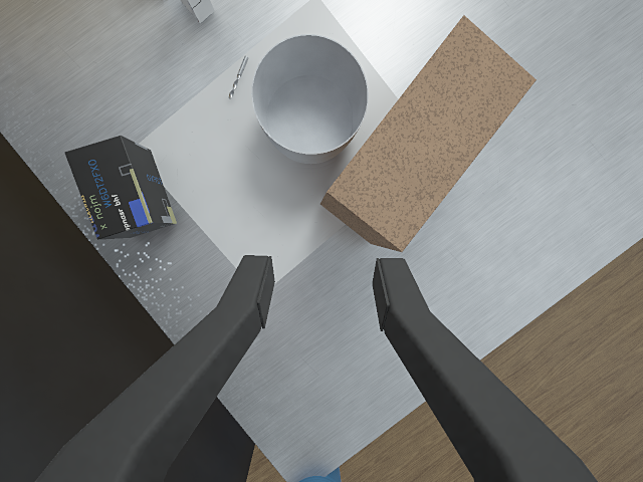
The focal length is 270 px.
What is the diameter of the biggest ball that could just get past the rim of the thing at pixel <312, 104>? 136 mm
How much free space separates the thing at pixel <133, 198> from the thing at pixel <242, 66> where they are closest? 134 mm
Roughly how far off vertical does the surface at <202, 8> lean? 0°
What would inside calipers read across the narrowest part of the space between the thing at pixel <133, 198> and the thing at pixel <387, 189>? 211 mm
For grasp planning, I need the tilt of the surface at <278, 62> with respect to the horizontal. 87°
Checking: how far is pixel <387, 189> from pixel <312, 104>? 207 mm
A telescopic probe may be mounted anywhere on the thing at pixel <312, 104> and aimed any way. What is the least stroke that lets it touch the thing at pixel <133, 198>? 162 mm
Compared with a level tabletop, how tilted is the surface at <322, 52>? 88°
